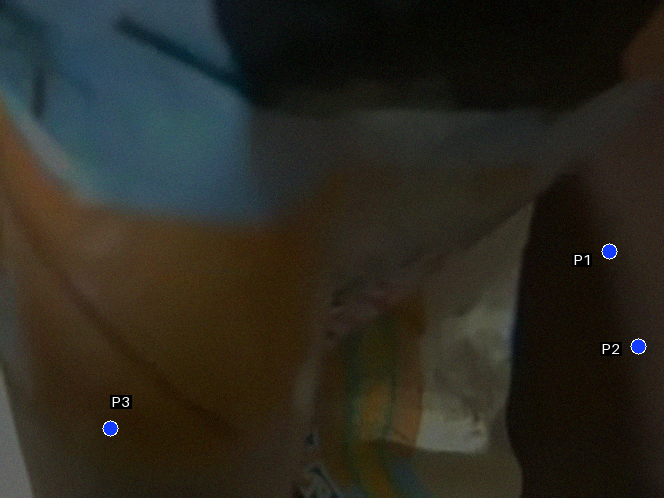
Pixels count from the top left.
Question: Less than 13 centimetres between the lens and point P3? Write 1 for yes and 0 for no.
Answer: 1

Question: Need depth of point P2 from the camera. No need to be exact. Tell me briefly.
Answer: 17 centimetres or so.

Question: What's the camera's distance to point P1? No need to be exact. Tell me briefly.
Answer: Close to 16 centimetres.

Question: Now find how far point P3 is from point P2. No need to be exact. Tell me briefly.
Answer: About 13 centimetres, straight-line.

